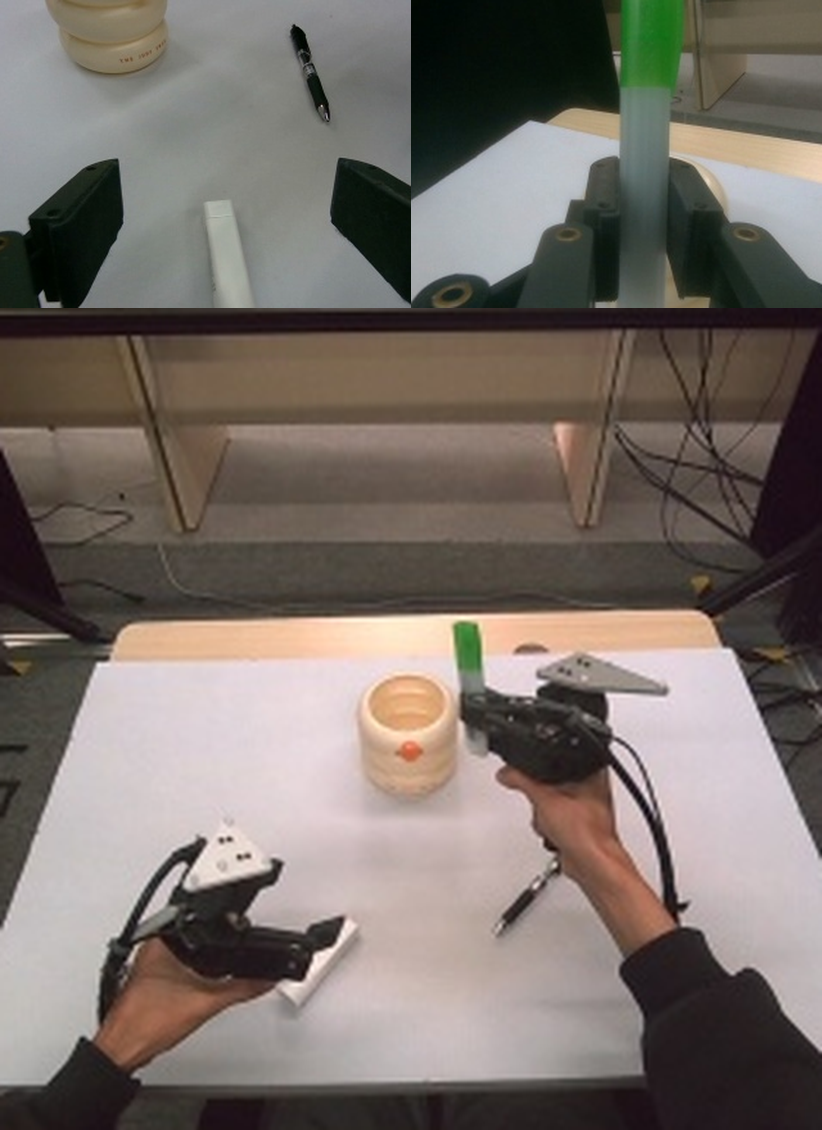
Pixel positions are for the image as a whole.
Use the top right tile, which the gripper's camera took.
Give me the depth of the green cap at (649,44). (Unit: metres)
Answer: 0.086 metres.
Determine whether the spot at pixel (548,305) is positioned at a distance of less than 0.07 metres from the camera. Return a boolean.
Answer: True
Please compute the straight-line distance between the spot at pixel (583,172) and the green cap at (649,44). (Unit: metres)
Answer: 0.346 metres.
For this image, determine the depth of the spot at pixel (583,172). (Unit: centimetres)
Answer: 42.4 centimetres.
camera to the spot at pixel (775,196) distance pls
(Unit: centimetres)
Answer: 31.6 centimetres.
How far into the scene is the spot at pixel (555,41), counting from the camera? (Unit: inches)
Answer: 44.2 inches.
